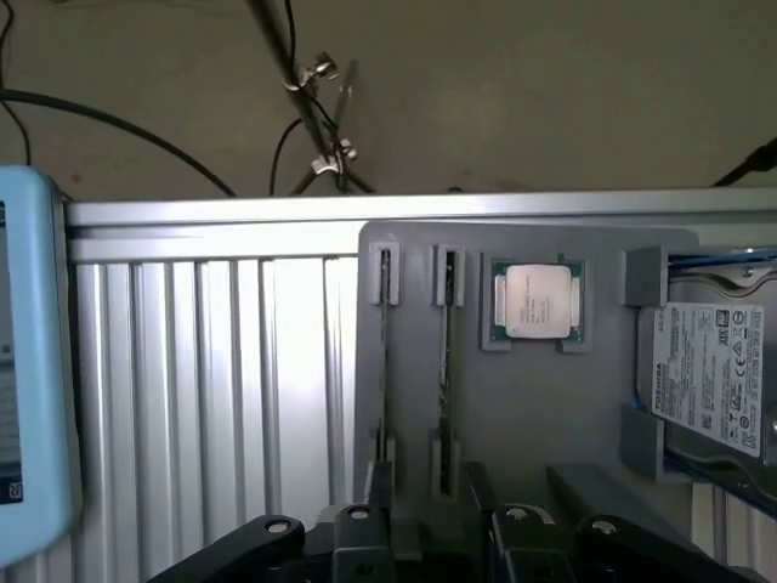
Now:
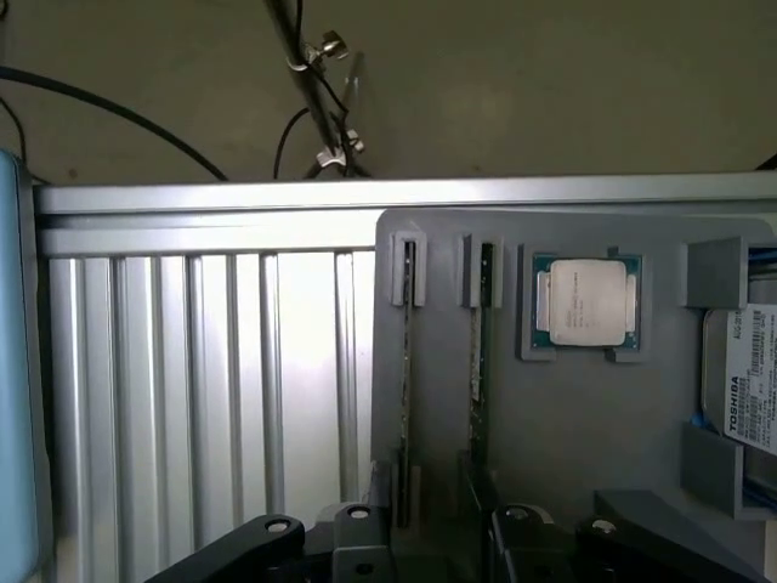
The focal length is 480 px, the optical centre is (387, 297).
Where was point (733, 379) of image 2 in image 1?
[658, 365]
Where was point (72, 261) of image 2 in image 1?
[96, 267]
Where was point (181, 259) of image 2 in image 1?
[190, 264]
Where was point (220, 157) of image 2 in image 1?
[218, 164]
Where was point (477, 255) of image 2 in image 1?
[443, 261]
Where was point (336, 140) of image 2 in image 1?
[330, 149]
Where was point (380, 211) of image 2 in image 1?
[362, 223]
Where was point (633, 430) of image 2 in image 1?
[579, 411]
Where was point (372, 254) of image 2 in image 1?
[355, 260]
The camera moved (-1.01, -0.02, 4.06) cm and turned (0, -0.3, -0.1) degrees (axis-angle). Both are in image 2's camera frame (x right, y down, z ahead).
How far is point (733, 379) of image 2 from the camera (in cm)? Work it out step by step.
Same point in image 1: (658, 365)
Lens distortion: small
Without the rotation = (658, 365) rotated by (0, 0.3, 0.1) degrees = (661, 366)
Parallax in x = 661 − 733 = -72 px
Pixels from centre = 661 − 387 = 274 px
Depth = (focal length × move right − pixels from centre × move ahead) / parallax = (480 × (-1.01) − 274 × 4.06) / (-72) = (-484.8 − 1112.44) / (-72) = -1597.24 / (-72) = 22.2 cm
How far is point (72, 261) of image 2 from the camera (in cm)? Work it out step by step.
Same point in image 1: (96, 267)
Lens distortion: small
Without the rotation = (96, 267) rotated by (0, 0.3, 0.1) degrees = (99, 267)
Parallax in x = 99 − 72 = 27 px
Pixels from centre = 99 − 387 = -288 px
Depth = (focal length × move right − pixels from centre × move ahead) / parallax = (480 × (-1.01) − (-288) × 4.06) / 27 = (-484.8 − (-1169.28)) / 27 = 684.48 / 27 = 25.4 cm
